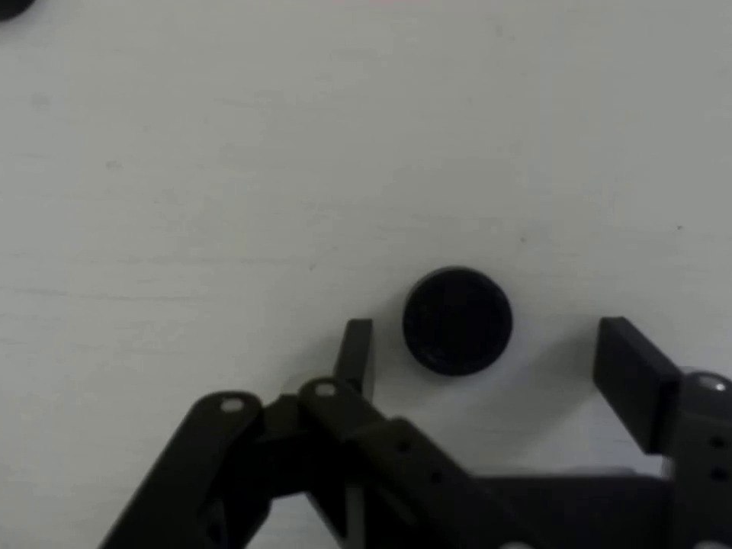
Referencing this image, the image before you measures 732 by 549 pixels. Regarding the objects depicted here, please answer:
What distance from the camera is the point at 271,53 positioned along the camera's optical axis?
0.15 metres

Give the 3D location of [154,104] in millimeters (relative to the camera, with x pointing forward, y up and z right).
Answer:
(156, 47, -58)

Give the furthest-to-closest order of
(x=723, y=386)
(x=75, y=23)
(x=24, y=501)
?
(x=24, y=501) > (x=75, y=23) > (x=723, y=386)

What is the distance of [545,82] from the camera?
0.508 ft

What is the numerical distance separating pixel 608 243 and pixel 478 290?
41 mm

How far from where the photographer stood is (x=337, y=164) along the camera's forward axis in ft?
0.52

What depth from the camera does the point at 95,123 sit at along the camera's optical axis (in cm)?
15.6

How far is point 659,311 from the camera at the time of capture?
16.5cm

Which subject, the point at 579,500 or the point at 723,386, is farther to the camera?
the point at 723,386

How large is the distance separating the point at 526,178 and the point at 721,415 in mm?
79

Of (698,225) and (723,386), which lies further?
(698,225)

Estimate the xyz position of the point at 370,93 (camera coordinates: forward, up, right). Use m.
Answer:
(0.155, 0.050, 0.001)

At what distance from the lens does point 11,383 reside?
16.7cm

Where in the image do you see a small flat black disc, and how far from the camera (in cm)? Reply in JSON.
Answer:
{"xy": [457, 320], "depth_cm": 16.1}

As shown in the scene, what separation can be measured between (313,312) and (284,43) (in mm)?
75

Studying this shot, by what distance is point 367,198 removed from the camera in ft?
0.53

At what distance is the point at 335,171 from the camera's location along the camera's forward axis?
0.16 m

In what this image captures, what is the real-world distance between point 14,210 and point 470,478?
0.474ft
